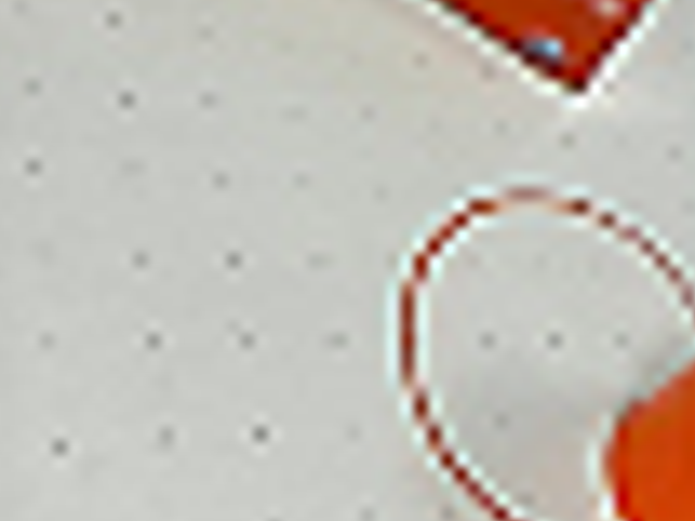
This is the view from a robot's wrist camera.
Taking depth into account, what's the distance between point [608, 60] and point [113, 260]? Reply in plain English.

The distance separating point [608, 60] and point [113, 260] is roughly 8.4 in.

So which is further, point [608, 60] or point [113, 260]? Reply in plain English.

Seen from the camera, of point [608, 60] and point [113, 260] the further one is point [608, 60].

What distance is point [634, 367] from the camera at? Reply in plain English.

Relative to the camera, point [634, 367] sits at a depth of 15.6 in.

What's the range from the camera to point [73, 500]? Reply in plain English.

From the look of it, point [73, 500] is 12.2 in from the camera.

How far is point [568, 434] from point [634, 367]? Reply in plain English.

The distance separating point [568, 434] and point [634, 367] is roughly 1.6 in.

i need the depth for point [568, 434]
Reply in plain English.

Point [568, 434] is at a depth of 14.8 in.

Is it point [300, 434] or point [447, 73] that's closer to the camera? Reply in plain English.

Point [300, 434] and point [447, 73] differ in depth, and the closer of them is point [300, 434].

